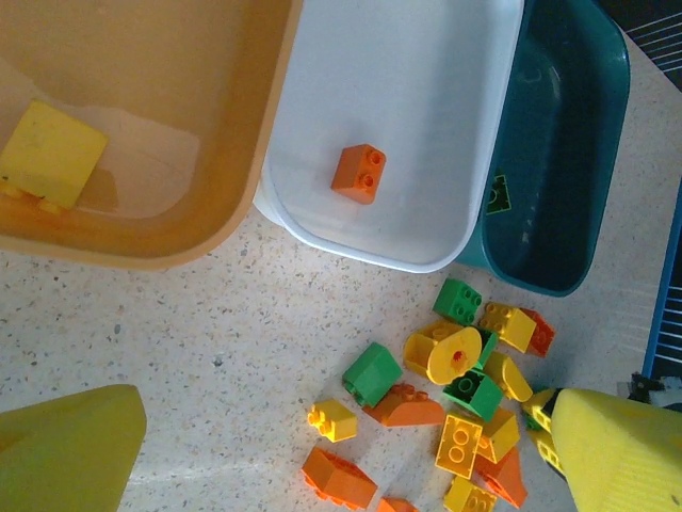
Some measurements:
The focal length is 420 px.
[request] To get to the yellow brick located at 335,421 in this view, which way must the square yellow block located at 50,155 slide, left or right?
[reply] Right
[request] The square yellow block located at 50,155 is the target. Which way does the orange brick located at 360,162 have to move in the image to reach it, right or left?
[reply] Left
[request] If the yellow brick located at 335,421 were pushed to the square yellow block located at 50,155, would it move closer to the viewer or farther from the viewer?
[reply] Closer
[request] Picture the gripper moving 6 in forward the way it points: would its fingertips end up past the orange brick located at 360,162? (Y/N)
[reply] N
